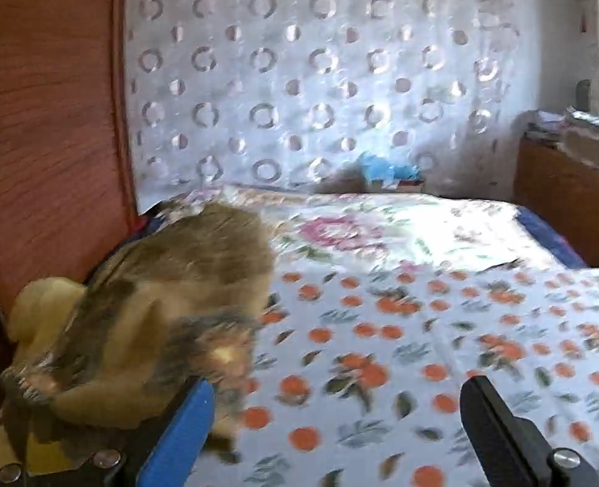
checking depth order, the flowered quilt at 375,230 or the spot at 333,67 nearer the camera? -> the flowered quilt at 375,230
I'm wondering how far the flowered quilt at 375,230 is from the tall wooden board at 38,88. -> about 3.4 ft
How far from the camera would you say the patterned curtain at 316,74 is? -> about 6.1 ft
How far into the scene is the tall wooden board at 38,88, counting from the camera? -> about 2.1 ft
For this image, determine the depth of the brown-and-yellow small garment at 163,314. -> about 0.9 ft
distance camera the spot at 402,114 -> about 6.4 ft
Please tell me the depth of the spot at 379,46 as seen from the camera. -> about 5.9 ft
Depth reading at the spot at 311,182? -> about 6.9 ft
